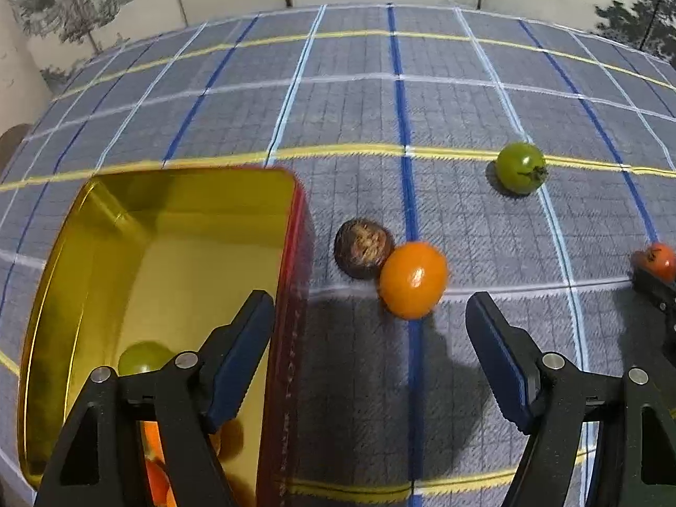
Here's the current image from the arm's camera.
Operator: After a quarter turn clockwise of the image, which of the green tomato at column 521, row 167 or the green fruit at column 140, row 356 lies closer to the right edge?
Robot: the green tomato
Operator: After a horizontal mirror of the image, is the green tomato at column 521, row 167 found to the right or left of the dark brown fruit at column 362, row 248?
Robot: left
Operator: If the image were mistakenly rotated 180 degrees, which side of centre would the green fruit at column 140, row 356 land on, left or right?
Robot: right
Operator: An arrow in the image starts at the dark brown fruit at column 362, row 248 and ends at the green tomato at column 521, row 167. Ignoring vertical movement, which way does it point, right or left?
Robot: right
